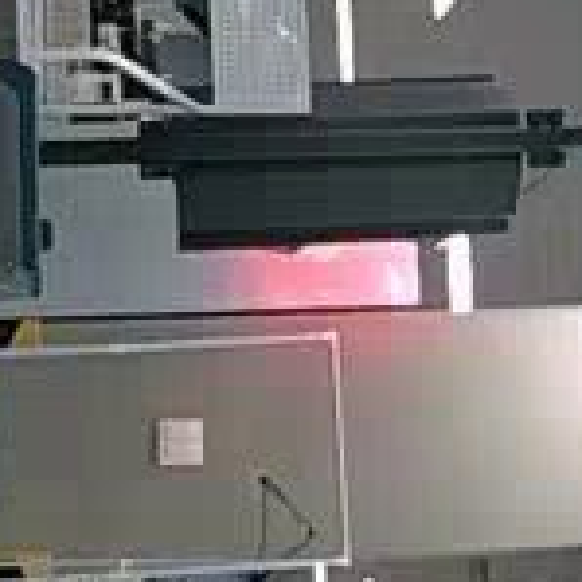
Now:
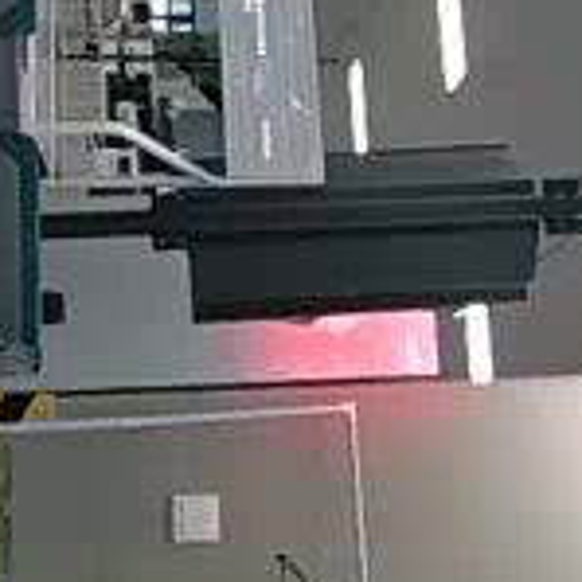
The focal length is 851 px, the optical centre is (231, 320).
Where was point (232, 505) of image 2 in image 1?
[216, 430]
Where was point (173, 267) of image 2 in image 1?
[159, 195]
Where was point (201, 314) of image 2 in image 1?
[186, 242]
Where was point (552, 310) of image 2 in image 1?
[532, 242]
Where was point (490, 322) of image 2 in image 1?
[471, 253]
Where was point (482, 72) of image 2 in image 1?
[472, 3]
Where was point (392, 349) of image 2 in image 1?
[375, 279]
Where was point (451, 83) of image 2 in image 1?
[439, 11]
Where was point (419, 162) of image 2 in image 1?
[404, 92]
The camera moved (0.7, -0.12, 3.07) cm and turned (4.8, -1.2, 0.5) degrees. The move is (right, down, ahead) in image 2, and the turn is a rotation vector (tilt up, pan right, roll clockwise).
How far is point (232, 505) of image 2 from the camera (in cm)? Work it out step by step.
Same point in image 1: (216, 430)
Lens distortion: small
Corrected for the turn = (216, 430) rotated by (-4.8, 1.2, -0.5) degrees = (235, 503)
Disparity in x = 235 - 232 = 3 px, too small to triangulate
Estimated depth ≈ 230.0 cm
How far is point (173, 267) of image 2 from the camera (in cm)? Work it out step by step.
Same point in image 1: (159, 195)
Lens distortion: small
Corrected for the turn = (159, 195) rotated by (-4.8, 1.2, -0.5) degrees = (177, 268)
Disparity in x = 177 - 173 = 4 px, too small to triangulate
Estimated depth ≈ 237.9 cm
